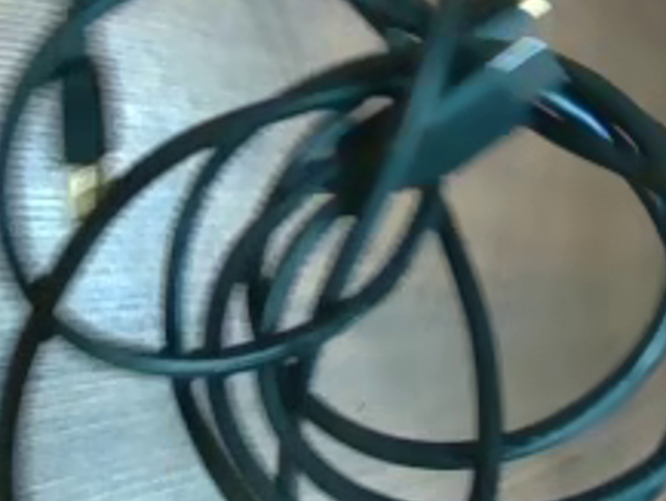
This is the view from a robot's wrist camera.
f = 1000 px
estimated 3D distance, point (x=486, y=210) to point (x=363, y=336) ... 10.6 centimeters
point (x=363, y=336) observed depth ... 40.5 centimeters
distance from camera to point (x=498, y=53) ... 18.2 centimeters
